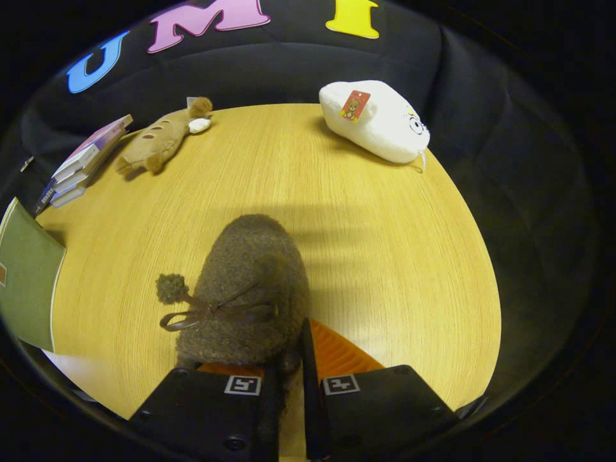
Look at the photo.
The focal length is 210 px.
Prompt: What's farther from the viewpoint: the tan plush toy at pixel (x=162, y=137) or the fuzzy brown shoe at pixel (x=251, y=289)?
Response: The tan plush toy is farther.

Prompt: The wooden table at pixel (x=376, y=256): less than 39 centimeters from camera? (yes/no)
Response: Yes

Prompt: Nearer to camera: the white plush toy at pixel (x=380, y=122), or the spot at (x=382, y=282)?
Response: The nearer one is the spot at (x=382, y=282).

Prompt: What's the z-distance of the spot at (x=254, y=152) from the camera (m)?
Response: Depth: 0.311 meters.

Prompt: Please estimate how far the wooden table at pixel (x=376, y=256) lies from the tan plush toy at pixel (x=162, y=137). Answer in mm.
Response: My estimate is 397 millimeters.

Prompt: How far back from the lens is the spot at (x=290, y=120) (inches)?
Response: I'd say 15.2 inches.

